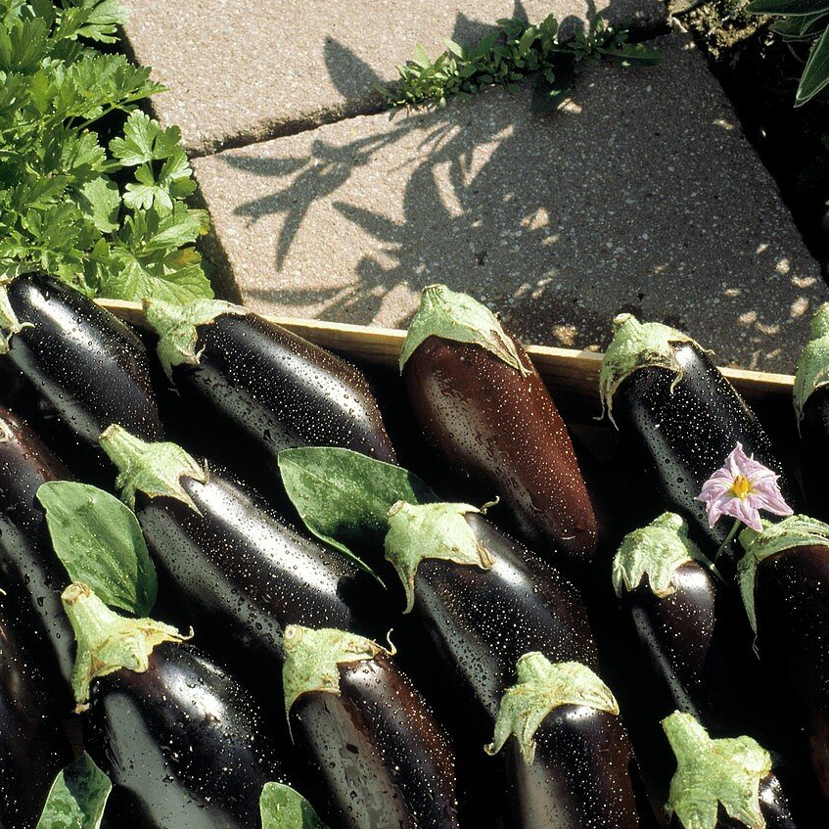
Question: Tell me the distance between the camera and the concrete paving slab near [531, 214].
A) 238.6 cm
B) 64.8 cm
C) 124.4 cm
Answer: C) 124.4 cm

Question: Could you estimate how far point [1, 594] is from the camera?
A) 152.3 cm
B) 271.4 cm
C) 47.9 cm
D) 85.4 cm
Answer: D) 85.4 cm

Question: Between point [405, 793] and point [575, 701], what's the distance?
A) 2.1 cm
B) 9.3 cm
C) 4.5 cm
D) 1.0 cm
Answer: B) 9.3 cm

